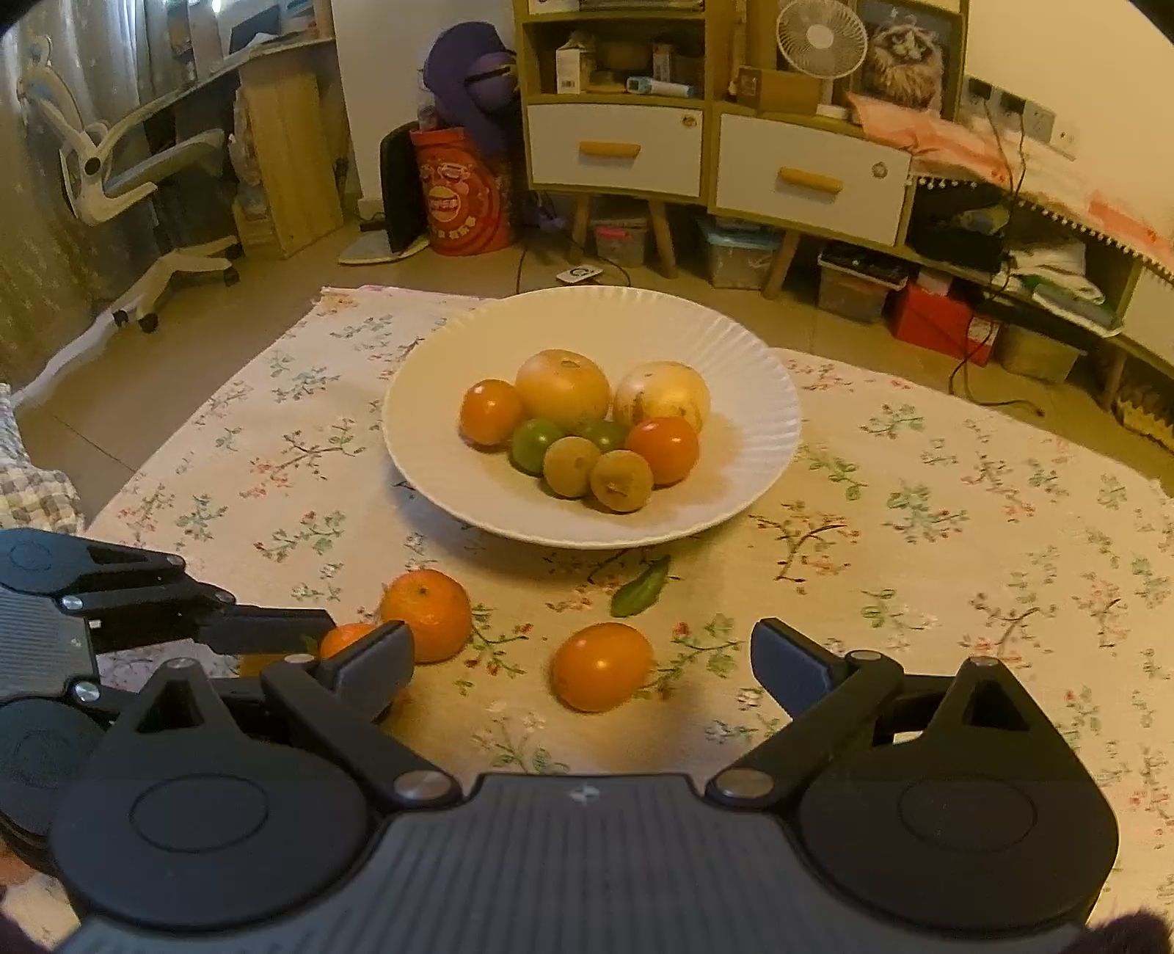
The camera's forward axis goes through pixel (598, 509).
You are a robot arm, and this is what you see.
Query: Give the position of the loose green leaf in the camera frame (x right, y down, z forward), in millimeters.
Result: [26, 39, 235]
